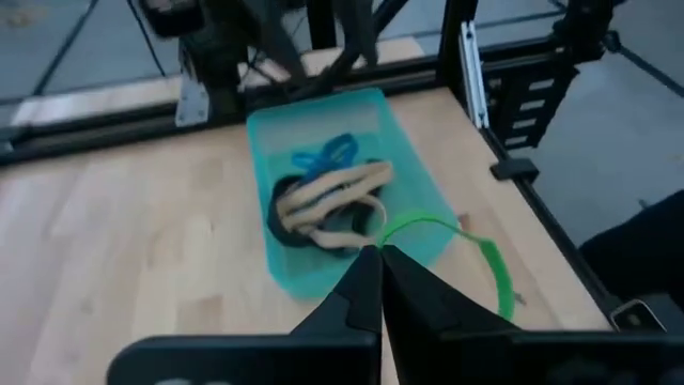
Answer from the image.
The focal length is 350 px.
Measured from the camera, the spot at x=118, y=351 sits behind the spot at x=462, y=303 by 27.2 centimeters.
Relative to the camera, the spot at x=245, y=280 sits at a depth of 37.9 centimeters.
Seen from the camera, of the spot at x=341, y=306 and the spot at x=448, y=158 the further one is the spot at x=448, y=158.
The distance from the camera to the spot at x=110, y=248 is 41.6 centimeters.
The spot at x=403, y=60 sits 59.4 centimeters from the camera.
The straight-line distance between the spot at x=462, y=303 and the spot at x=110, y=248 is 46.7 centimeters.
